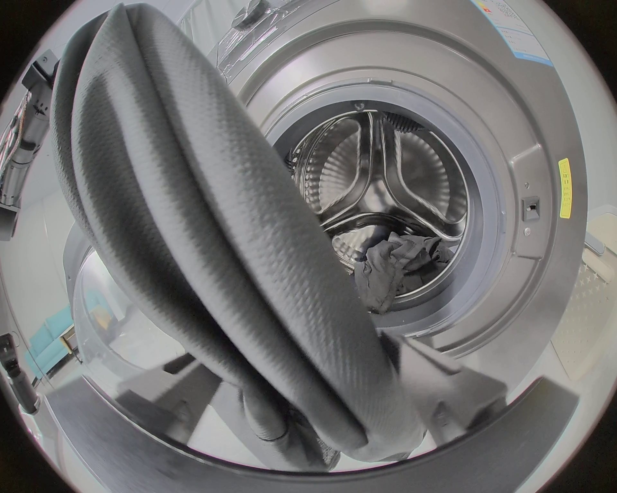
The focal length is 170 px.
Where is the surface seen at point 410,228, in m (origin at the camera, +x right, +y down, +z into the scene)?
(0.268, -0.046, 0.397)

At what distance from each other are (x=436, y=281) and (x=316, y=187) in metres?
0.407

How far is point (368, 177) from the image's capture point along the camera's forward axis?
1.262 ft

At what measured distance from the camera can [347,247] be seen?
53.5 cm

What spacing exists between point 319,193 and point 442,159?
1.134ft

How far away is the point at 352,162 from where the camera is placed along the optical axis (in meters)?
0.404

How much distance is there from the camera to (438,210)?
347mm

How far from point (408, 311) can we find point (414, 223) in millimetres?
258

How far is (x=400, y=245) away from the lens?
11.09 inches

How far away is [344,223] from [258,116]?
1.226 feet

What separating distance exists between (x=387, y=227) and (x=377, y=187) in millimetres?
116

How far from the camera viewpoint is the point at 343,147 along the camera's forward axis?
0.408 metres

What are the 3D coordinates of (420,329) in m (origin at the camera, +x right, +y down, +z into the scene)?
(0.146, 0.109, 0.180)

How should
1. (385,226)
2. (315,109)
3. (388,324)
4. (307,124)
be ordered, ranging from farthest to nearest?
(385,226) > (388,324) > (307,124) > (315,109)

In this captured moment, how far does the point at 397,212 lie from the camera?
0.396 metres

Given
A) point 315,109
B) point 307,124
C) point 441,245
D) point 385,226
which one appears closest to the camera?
point 315,109

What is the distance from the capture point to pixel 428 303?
19.9cm

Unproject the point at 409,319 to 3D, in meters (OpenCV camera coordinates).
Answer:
(0.140, 0.102, 0.200)

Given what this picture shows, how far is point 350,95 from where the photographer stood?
117 mm

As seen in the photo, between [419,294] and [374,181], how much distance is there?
0.932ft

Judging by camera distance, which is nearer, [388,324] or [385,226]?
[388,324]

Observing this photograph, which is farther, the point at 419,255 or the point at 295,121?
the point at 419,255

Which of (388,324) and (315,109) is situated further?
(388,324)
